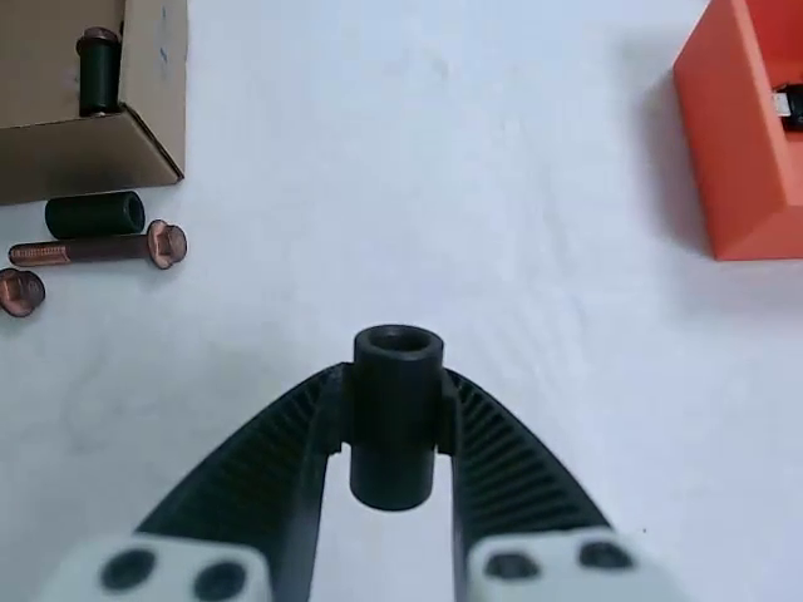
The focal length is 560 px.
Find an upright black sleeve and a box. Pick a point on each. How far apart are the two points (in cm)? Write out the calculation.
Upright black sleeve: pixel (398, 415), depth ≈ 12.5 cm
Box: pixel (75, 151), depth ≈ 22.6 cm
Difference across the image ≈ 15.6 cm
Depth difference = 22.6 - 12.5 = 10.1 cm
Straight-line distance = √(difference across the image² + depth difference²) = √(15.6² + 10.1²) = 18.6 cm
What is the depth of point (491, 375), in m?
0.221
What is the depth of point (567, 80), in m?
0.265
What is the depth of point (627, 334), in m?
0.225
